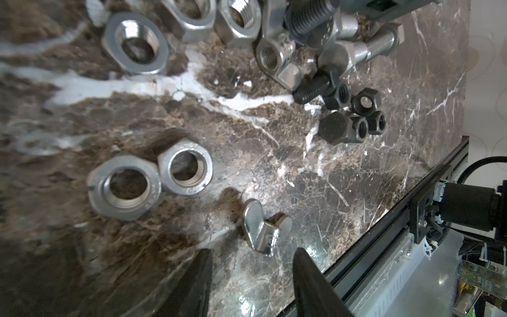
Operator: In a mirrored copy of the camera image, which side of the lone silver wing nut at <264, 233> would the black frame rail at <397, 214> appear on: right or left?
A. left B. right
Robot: A
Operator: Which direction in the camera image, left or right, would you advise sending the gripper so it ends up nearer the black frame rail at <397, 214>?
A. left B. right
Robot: B
